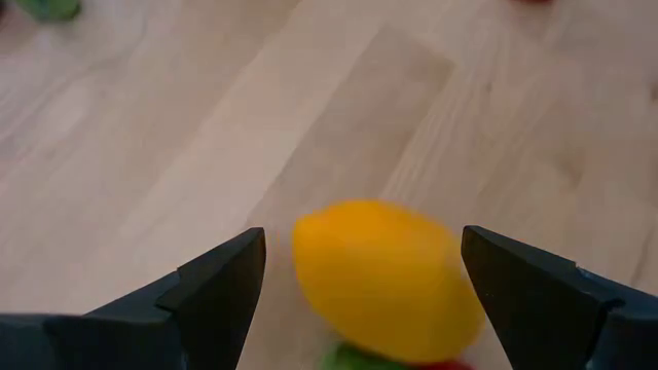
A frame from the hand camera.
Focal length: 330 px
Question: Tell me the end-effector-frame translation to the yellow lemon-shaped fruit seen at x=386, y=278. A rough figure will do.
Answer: Right by 0.01 meters; down by 0.01 meters; back by 0.00 meters.

